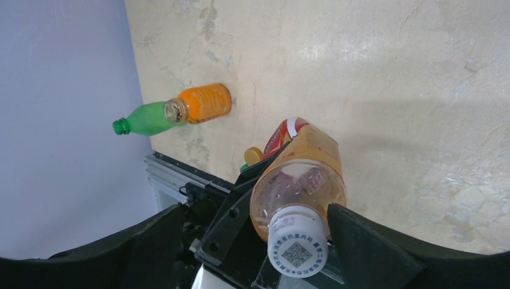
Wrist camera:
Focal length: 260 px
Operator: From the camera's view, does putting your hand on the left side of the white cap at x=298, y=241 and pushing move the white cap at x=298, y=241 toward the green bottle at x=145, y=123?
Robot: no
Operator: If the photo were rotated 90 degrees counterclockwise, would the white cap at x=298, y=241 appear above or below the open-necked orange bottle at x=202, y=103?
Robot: above
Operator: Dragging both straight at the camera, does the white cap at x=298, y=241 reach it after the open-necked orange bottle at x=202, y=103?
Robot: no
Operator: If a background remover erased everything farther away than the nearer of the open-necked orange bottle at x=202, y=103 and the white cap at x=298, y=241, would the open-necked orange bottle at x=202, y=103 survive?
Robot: no
